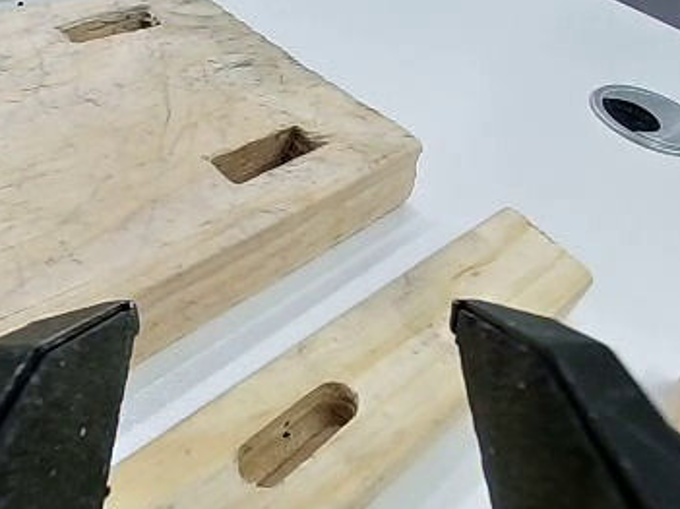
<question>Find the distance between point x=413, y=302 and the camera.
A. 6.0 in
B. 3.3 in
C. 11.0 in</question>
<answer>A.</answer>
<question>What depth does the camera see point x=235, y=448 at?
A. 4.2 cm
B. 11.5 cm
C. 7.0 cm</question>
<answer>B.</answer>
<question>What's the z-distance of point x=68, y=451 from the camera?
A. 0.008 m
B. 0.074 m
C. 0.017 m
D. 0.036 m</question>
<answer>B.</answer>
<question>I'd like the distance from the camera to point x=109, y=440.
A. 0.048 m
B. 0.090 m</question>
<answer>B.</answer>
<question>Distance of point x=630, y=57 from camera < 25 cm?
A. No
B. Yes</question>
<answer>A.</answer>
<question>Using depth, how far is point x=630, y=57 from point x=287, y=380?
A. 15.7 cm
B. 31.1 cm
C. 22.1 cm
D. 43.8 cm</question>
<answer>B.</answer>
